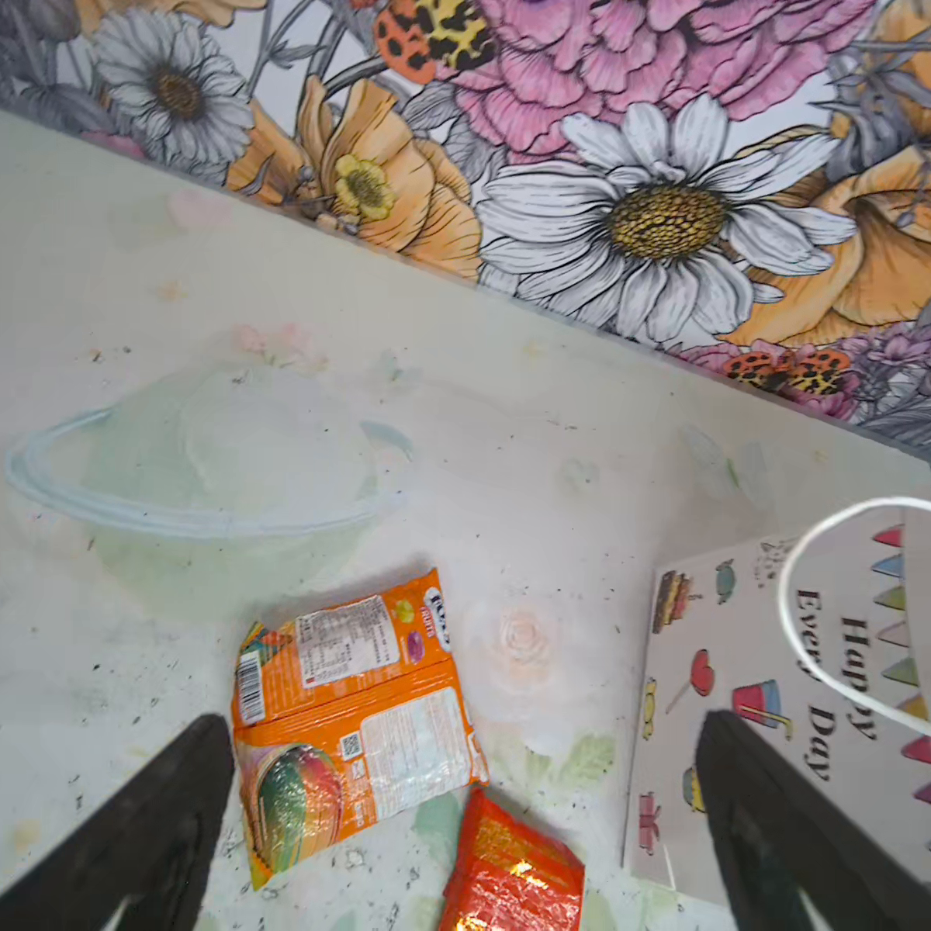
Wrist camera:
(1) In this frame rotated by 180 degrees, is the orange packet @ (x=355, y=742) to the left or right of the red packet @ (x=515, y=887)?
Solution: right
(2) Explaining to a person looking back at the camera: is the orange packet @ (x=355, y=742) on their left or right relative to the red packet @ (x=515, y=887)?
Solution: right
